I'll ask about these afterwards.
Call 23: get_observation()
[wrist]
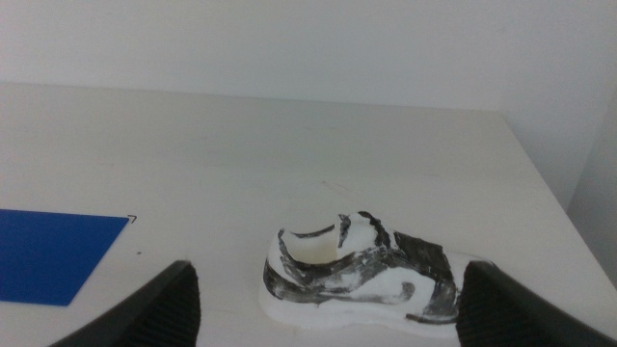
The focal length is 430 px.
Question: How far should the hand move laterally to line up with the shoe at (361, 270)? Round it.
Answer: Right by 0.03 m.

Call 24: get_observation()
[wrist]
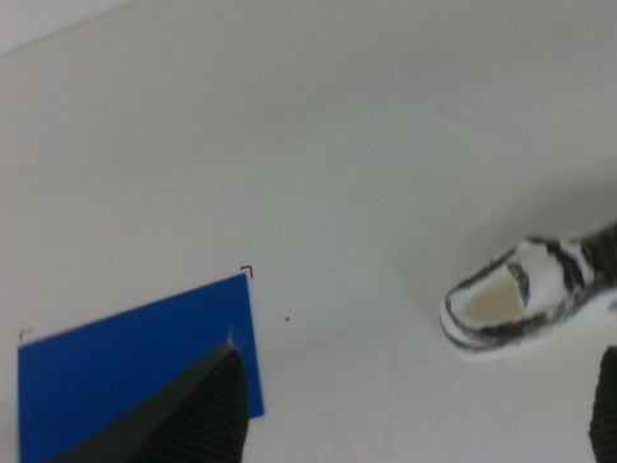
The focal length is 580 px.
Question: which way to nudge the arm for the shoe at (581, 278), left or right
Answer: Right.

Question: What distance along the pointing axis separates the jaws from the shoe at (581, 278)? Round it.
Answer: 0.16 m.

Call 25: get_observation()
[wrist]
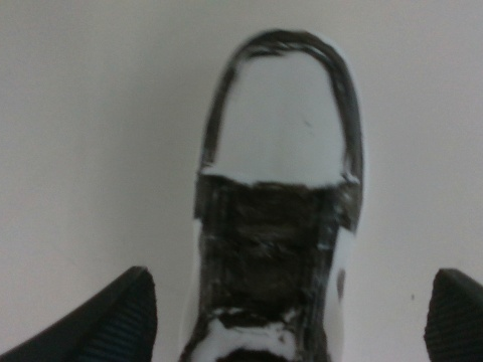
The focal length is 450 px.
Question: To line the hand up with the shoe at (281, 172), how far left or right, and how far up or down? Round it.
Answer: Left by 0.00 m, then up by 0.03 m.

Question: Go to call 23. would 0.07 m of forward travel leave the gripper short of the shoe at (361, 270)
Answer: Yes.

